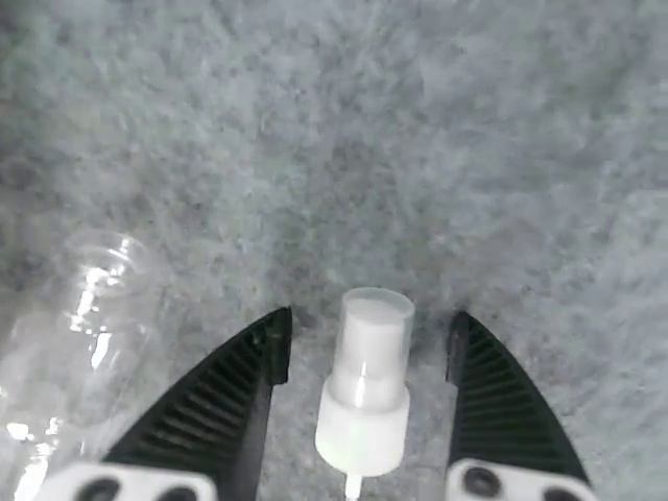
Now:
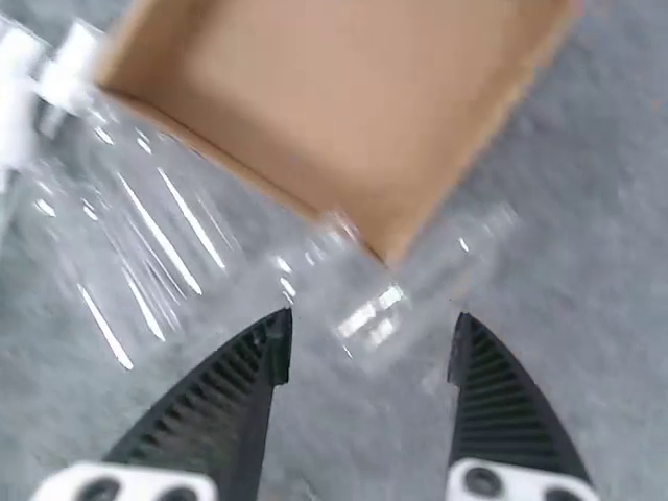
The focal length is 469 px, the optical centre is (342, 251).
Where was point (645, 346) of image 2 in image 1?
[584, 390]
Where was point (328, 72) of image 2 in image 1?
out of view
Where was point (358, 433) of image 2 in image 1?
out of view
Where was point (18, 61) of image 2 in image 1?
out of view
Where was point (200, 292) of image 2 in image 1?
out of view
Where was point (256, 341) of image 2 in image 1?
on the gripper
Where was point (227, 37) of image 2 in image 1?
out of view
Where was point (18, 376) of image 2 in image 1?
out of view
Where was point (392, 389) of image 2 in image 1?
out of view
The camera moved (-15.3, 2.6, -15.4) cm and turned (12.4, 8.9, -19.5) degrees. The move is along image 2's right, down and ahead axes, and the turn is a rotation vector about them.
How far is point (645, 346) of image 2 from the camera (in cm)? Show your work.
Match in image 1: (584, 390)
Lens distortion: small
With the camera's turn undone = (584, 390) rotated by (-12.4, -8.9, 19.5) degrees = (441, 563)
Parallax in y = 563 - 346 = 217 px
Pixels from centre = 563 - 251 = 312 px
Depth = (focal length * move down - pixels from centre * move ahead) / parallax = (469 * 2.6 - 312 * (-15.4)) / 217 = (1219.4 - (-4804.8)) / 217 = 6024.2 / 217 = 27.8 cm
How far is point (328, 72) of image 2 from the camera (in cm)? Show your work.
Match in image 1: out of view, so can't triangulate
Depth by eye ≈ 25.1 cm
